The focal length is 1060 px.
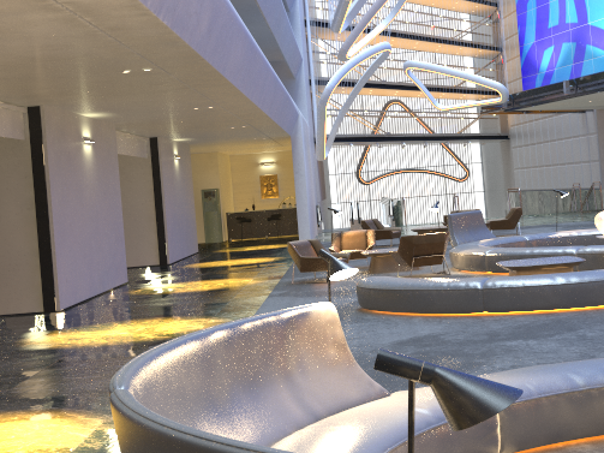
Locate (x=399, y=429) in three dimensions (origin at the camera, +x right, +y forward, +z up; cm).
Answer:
(51, 555, -105)

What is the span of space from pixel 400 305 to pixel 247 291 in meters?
5.80

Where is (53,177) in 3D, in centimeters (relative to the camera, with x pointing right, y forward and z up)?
(-418, 1797, 83)

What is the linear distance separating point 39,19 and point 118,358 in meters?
3.88

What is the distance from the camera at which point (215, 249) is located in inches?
1388

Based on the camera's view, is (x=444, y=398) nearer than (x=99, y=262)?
Yes

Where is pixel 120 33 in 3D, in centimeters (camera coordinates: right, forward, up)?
(-189, 1104, 201)

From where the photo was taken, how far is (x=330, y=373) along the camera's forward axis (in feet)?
20.3

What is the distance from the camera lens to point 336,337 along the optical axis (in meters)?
6.28

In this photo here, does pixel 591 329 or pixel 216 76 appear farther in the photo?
pixel 216 76

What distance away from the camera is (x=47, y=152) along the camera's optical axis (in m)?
17.7

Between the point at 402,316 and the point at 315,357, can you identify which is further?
the point at 402,316

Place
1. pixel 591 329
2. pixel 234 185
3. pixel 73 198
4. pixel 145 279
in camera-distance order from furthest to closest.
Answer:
pixel 234 185
pixel 145 279
pixel 73 198
pixel 591 329

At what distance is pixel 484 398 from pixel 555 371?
14.7 feet

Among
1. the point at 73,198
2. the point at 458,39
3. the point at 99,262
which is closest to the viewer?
the point at 73,198

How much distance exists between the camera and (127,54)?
1267cm

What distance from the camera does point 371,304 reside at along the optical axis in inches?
545

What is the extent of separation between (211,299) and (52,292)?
2651 mm

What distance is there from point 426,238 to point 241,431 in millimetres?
13183

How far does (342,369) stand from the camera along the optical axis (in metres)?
6.26

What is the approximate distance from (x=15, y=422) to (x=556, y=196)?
47.6 m

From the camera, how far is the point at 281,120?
28.4m

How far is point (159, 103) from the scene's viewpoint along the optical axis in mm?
19278
